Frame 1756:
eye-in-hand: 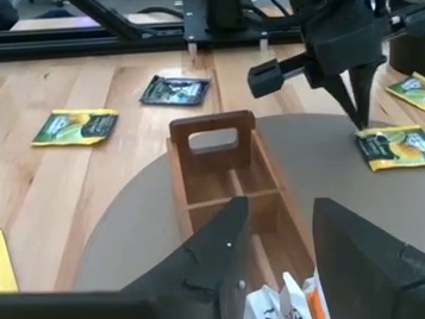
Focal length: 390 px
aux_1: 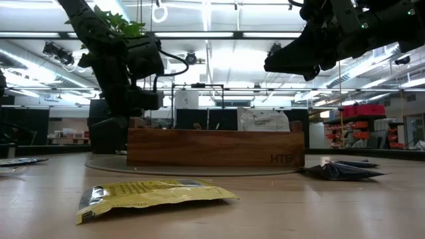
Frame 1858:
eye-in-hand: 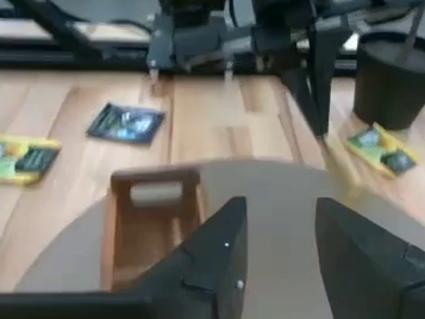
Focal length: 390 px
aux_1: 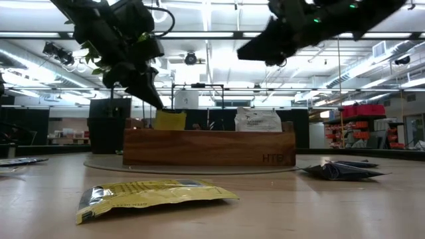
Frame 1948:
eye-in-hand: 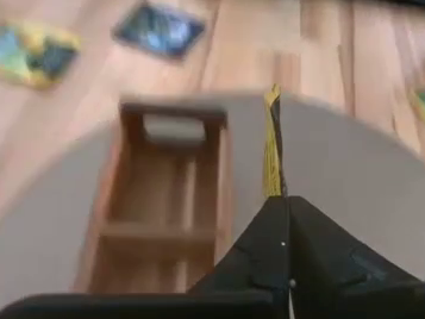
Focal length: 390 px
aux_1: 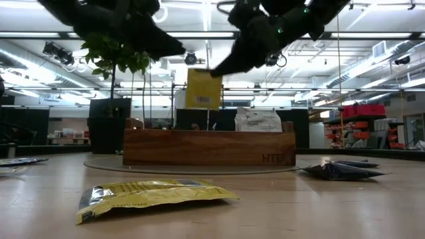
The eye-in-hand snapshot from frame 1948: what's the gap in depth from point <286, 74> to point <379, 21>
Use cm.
6.8 centimetres
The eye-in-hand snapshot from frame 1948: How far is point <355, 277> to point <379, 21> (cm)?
46.2 centimetres
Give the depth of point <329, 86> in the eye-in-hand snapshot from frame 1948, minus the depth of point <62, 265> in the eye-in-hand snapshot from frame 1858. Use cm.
5.0 centimetres
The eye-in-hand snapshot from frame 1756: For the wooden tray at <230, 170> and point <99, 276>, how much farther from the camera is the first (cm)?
6.7 centimetres
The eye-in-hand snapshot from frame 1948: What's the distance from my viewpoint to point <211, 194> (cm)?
28.0 centimetres
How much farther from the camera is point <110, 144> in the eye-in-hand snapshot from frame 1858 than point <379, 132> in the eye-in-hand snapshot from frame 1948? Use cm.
10.2 centimetres
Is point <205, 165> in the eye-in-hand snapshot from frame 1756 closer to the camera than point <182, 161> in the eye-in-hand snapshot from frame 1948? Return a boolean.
False
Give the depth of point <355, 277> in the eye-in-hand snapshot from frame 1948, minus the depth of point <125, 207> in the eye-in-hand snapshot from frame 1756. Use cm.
-27.2 centimetres
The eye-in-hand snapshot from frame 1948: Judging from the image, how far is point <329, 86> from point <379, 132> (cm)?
6.8 centimetres
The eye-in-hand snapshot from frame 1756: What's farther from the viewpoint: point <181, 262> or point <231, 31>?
Point <231, 31>
